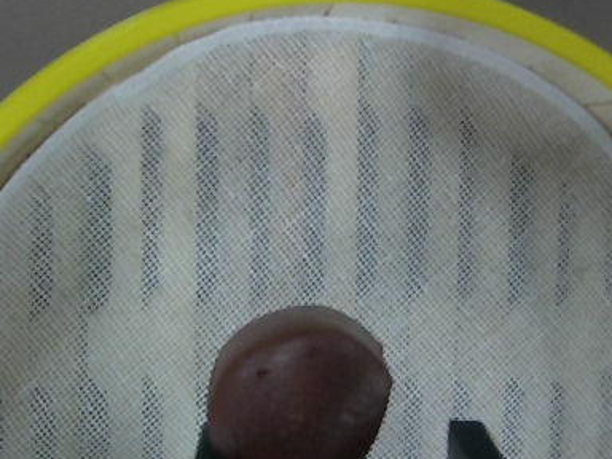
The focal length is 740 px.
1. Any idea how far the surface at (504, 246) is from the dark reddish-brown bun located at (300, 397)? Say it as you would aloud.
Nine centimetres.
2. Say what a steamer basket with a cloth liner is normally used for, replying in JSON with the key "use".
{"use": "steaming food such as buns or dumplings"}
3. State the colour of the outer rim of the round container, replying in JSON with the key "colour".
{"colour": "yellow"}
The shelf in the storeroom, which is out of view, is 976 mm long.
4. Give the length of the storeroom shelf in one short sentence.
The storeroom shelf is 976 mm long.
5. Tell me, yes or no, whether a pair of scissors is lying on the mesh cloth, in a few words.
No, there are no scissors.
